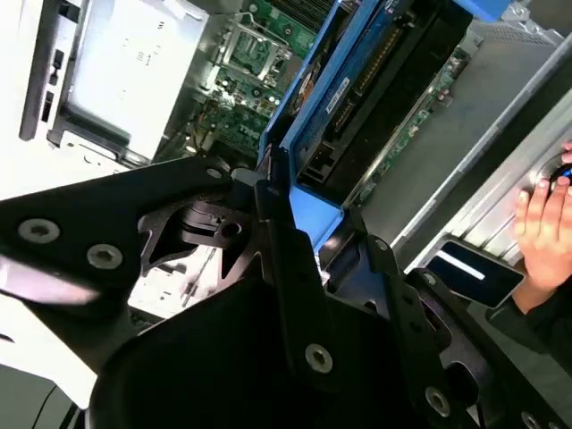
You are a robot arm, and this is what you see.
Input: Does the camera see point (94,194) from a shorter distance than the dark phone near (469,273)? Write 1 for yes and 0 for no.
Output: 1
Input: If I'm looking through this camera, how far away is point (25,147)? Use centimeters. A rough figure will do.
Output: It's 29 centimeters away.
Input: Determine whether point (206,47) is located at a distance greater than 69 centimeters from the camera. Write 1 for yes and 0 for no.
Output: 0
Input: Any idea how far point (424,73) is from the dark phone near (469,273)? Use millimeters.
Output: About 511 millimeters.
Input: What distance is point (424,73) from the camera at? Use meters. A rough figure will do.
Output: It's about 0.13 meters away.
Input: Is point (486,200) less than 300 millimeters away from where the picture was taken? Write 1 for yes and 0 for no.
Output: 0
